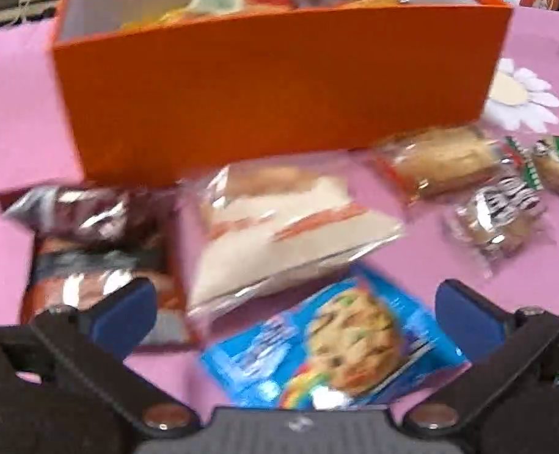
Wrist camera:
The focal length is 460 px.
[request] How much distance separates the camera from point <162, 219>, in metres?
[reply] 0.229 m.
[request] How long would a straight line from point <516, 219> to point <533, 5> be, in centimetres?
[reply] 179.4 cm.
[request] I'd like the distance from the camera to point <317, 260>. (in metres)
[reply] 0.193 m.
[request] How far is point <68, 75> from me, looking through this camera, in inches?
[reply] 7.7 in.
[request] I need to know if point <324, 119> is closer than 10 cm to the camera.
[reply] No.
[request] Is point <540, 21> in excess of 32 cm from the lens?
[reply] Yes.
